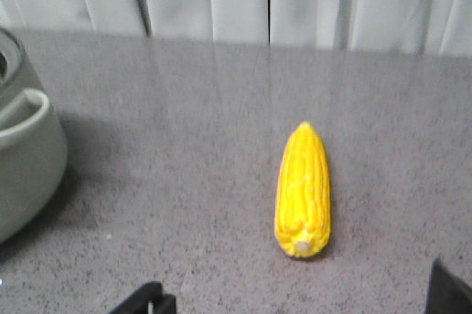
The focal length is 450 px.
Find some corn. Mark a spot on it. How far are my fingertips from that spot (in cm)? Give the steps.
Where the fingertips would meet: pixel (301, 310), depth: about 11.7 cm
Corn: pixel (304, 206), depth: about 37.8 cm
Ahead = object depth - fingertip depth = 37.8 - 11.7 = 26.1 cm
Right of the fingertips: about 0.9 cm
Down from the fingertips: about -1.6 cm
Straight-line distance = sqrt(ahead^2 + right^2 + down^2) = sqrt(26.1^2 + 0.9^2 + (-1.6)^2) = 26.2 cm
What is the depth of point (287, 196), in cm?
39.1
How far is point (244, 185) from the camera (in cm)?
46.5
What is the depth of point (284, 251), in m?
0.402
